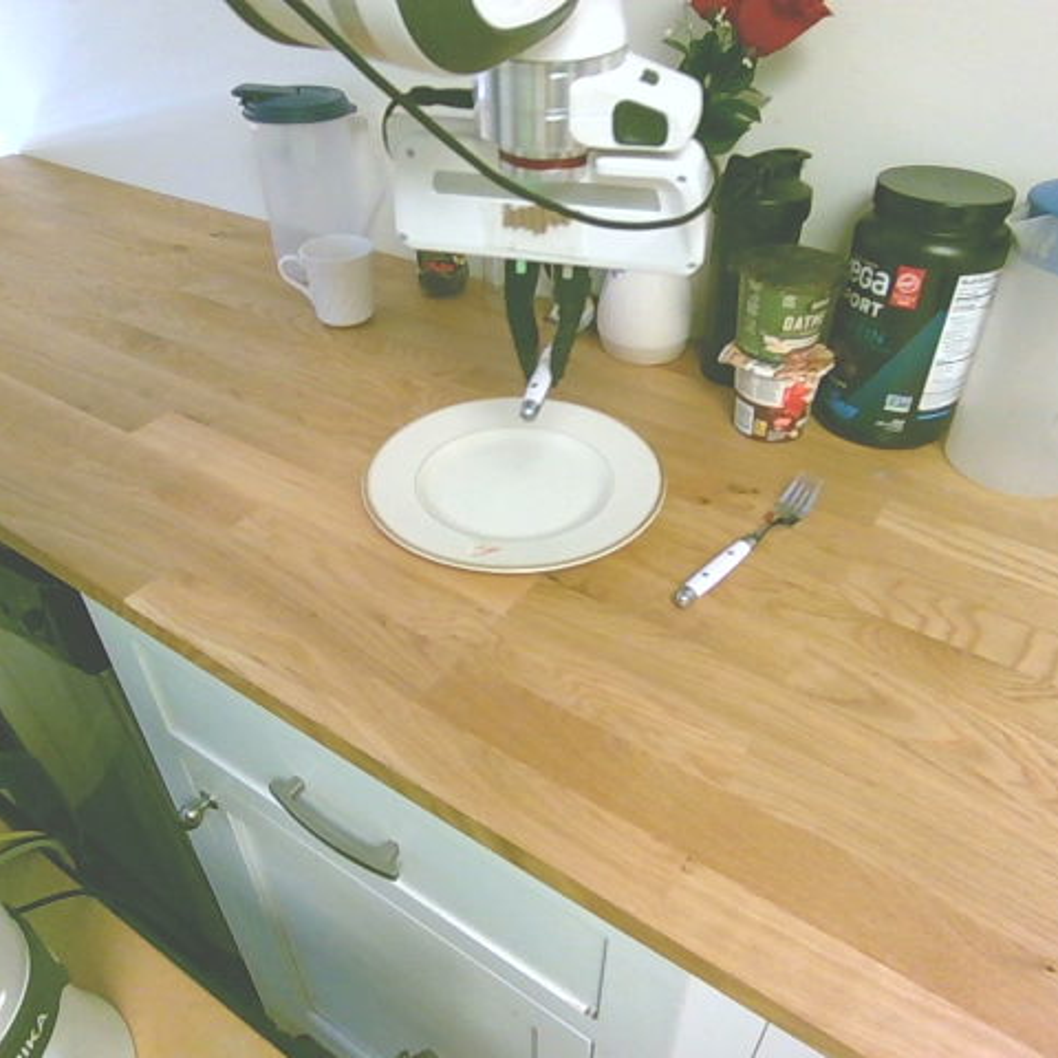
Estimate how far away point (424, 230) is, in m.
0.565
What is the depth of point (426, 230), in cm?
56.4
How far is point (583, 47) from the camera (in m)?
0.456
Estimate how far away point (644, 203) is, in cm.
52.0
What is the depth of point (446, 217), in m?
0.555
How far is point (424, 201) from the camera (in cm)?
55.2
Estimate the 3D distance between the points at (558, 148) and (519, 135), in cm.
2.3
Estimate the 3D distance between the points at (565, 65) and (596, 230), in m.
0.101
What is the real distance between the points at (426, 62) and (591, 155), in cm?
13.3
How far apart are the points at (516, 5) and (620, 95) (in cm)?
9.9
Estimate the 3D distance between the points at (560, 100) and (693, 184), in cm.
8.8
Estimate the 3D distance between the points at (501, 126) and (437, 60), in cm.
9.8
